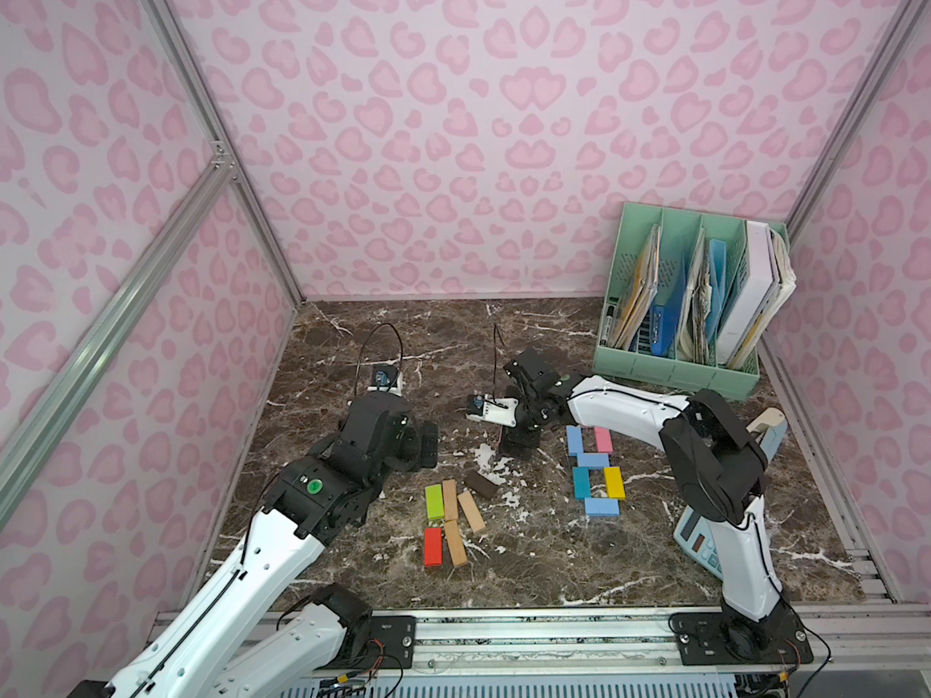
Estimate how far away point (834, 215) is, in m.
0.997
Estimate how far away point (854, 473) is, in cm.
95.0
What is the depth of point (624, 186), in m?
1.049
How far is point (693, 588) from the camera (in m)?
0.804
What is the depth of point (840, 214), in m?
0.976
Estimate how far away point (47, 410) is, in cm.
56.9
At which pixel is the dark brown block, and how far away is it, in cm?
(474, 480), 91.5 cm
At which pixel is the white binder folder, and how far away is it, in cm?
(766, 280), 89.0 cm
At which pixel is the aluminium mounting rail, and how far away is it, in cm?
(446, 644), 76.2 cm
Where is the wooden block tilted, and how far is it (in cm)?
(473, 514), 87.1 cm
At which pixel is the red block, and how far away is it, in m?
(433, 538), 0.853 m
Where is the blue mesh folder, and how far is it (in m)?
(664, 310), 1.199 m
